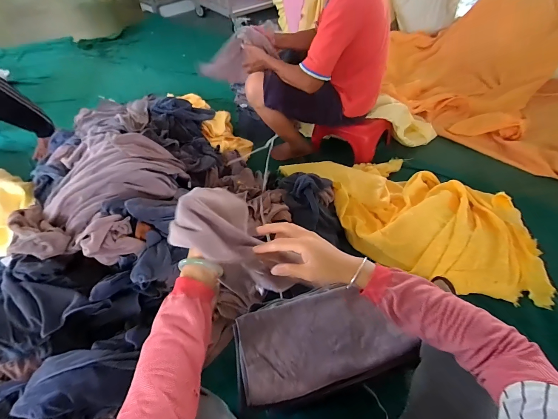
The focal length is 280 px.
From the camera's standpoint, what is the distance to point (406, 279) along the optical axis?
0.395m

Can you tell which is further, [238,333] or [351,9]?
[351,9]

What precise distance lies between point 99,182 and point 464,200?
3.891ft

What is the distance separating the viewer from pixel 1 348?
2.240 feet

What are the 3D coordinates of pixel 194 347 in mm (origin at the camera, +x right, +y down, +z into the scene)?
(-107, 175, 359)

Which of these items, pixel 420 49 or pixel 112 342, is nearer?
pixel 112 342

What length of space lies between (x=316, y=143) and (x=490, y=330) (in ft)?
3.494

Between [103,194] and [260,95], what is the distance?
599 millimetres

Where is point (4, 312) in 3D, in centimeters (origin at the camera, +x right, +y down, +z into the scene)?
(-65.7, 24.6, 68.3)

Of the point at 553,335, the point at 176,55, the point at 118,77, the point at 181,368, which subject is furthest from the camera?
the point at 176,55

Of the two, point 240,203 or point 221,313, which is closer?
point 240,203

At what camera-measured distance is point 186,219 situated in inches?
16.23

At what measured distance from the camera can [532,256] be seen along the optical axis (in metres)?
0.888

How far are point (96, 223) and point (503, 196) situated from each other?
127.8cm

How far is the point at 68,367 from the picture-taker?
2.139 ft

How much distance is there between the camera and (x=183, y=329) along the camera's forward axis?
1.197 ft

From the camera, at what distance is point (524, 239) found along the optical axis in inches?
35.57

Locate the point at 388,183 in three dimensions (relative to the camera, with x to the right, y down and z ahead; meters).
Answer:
(0.429, -0.102, 1.117)

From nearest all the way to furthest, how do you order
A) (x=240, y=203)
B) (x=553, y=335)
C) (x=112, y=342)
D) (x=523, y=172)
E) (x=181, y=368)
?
1. (x=181, y=368)
2. (x=240, y=203)
3. (x=112, y=342)
4. (x=553, y=335)
5. (x=523, y=172)

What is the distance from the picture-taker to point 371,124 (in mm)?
1148

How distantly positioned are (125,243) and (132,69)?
65.57 inches

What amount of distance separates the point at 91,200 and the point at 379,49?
997 millimetres

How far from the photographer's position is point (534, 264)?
2.888 feet
